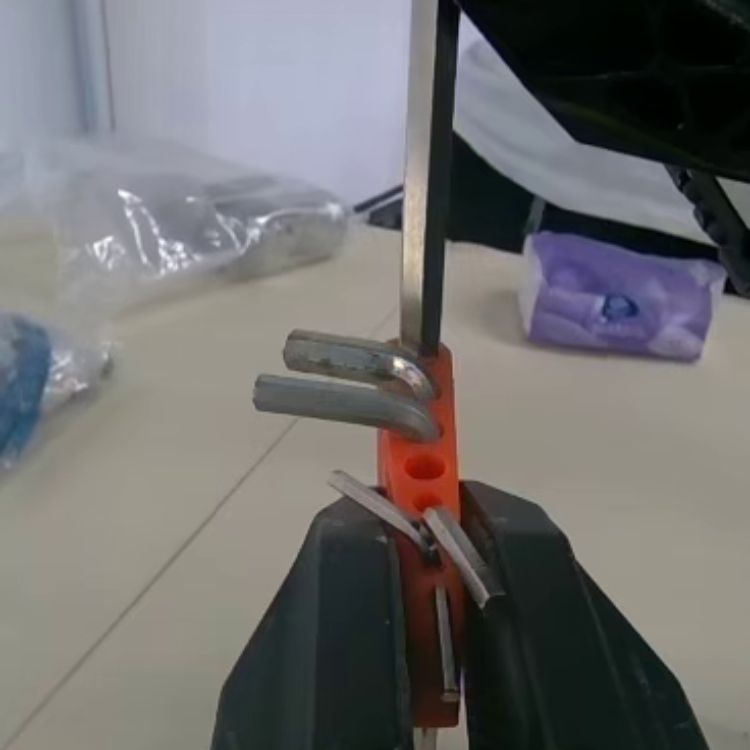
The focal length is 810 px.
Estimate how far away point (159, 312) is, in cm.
56.2
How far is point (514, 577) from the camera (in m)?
0.072
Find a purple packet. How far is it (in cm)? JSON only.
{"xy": [594, 294], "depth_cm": 55.8}
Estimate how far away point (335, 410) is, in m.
0.086
